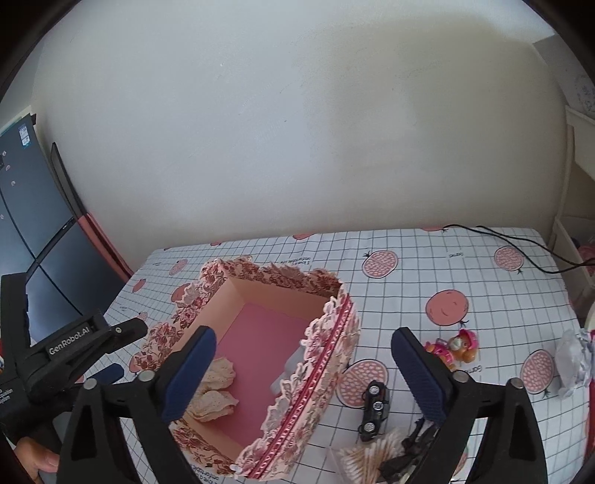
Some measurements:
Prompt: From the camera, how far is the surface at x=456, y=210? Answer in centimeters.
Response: 40.5 cm

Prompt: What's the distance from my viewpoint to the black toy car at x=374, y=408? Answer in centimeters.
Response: 20.2 cm

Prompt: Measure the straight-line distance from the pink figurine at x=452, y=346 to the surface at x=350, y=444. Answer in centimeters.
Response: 16.5 cm

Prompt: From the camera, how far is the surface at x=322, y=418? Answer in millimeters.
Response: 236 mm

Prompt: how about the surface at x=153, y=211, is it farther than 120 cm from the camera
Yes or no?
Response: no

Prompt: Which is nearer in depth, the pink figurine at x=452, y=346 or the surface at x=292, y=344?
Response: the pink figurine at x=452, y=346

